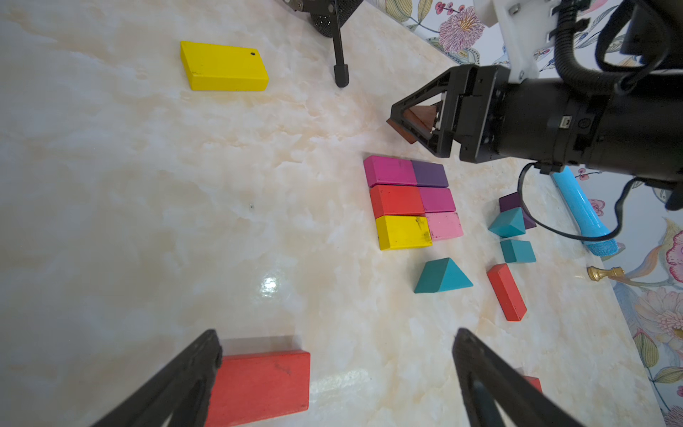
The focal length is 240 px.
For the fingers to point straight at the magenta brick @ (390, 171), how much horizontal and vertical travel is needed?
a: left: 5.4cm, up: 0.7cm b: right: 5.4cm, up: 0.7cm
b

Quick check: fingertips to the pink brick @ (442, 221), along the approach axis, how far?
a: 17.3cm b: 9.6cm
a

If we only count the gripper's forward direction, how far is the magenta brick @ (390, 171) from the fingertips?
a: 17.9cm b: 4.1cm c: 8.5cm d: 2.0cm
a

In this picture, the pink brick @ (442, 221) is left of the gripper or right?
a: right b: left
a

